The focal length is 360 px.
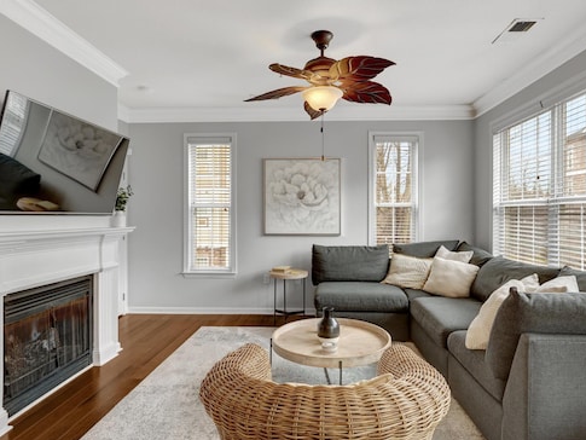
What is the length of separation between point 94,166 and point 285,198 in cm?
218

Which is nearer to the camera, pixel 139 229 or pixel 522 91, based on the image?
pixel 522 91

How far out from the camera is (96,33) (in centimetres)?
276

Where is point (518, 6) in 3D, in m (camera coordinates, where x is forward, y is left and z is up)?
(2.28, -1.48, 1.40)

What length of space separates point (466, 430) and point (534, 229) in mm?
2032

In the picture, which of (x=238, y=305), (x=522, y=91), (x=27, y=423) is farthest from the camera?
(x=238, y=305)

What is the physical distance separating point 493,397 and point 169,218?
400cm

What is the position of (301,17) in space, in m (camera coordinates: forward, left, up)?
(2.44, -0.06, 1.38)

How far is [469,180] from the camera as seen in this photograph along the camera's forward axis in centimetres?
445

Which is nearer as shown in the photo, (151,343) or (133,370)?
(133,370)

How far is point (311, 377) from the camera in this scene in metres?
2.81

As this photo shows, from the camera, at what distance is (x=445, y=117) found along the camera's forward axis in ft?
14.5

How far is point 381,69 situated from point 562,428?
2.06m

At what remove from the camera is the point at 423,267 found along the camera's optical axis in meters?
3.82

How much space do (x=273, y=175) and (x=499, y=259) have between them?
2.67m

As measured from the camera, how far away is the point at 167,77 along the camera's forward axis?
3.61 metres

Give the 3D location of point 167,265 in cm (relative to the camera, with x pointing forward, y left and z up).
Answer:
(471, 161, -58)

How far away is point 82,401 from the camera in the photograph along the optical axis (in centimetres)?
257

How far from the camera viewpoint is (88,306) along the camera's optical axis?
317cm

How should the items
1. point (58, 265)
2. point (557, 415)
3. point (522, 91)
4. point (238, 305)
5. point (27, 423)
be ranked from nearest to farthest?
1. point (557, 415)
2. point (27, 423)
3. point (58, 265)
4. point (522, 91)
5. point (238, 305)

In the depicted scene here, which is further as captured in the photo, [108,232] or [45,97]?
[108,232]

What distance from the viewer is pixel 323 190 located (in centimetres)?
449

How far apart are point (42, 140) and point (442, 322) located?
3.03 metres
